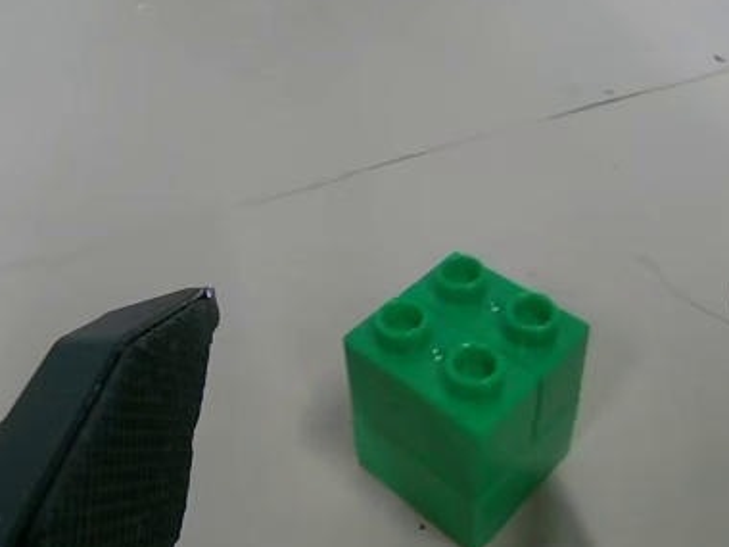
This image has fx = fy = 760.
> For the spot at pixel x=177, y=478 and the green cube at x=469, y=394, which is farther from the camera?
green cube at x=469, y=394
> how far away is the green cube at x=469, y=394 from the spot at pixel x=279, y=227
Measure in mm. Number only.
108
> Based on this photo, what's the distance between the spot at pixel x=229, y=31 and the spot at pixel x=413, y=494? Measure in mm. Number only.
236
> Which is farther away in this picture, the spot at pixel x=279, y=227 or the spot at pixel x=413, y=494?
spot at pixel x=279, y=227
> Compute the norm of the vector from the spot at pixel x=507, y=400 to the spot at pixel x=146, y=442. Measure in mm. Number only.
60
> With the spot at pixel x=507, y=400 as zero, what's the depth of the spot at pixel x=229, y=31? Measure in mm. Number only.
199
